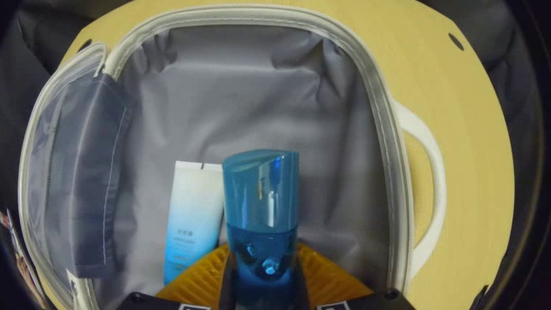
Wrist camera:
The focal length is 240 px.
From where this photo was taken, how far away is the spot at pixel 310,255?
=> 12.3 cm
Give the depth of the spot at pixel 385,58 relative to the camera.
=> 28.1 cm
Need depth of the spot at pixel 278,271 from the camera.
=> 10.6 cm
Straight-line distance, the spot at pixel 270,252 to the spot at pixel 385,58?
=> 30.9 cm
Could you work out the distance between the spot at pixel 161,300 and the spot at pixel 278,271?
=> 6.0 cm
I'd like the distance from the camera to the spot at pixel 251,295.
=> 10.3 cm
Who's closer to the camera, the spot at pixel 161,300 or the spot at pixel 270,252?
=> the spot at pixel 161,300
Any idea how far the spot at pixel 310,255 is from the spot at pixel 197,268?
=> 6.3 cm
